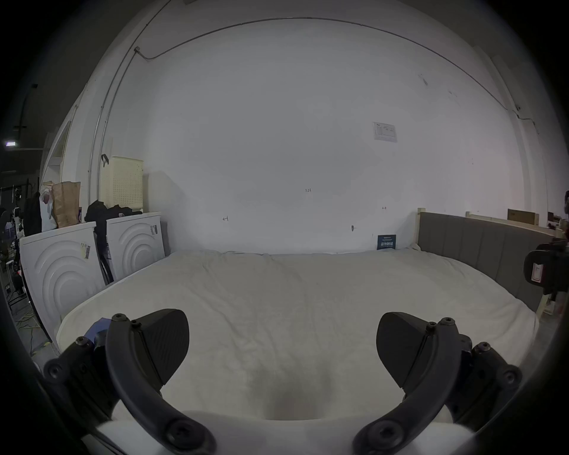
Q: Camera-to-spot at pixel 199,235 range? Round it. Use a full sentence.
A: From the viewpoint of this photo, the spot at pixel 199,235 is 51 inches away.
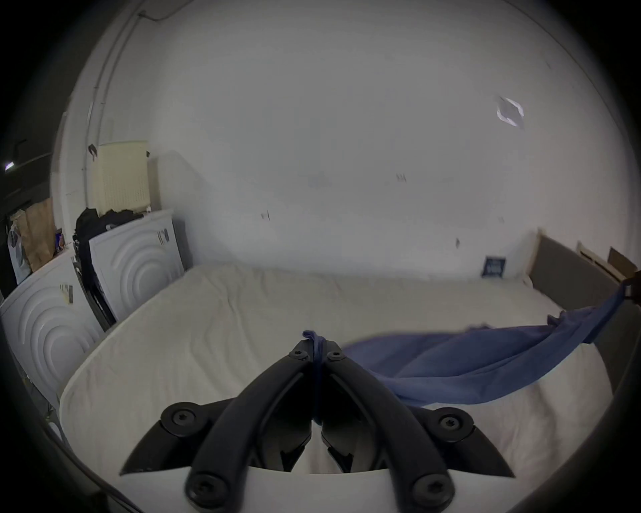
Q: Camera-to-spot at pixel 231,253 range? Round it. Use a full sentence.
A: From the viewpoint of this photo, the spot at pixel 231,253 is 41 inches away.
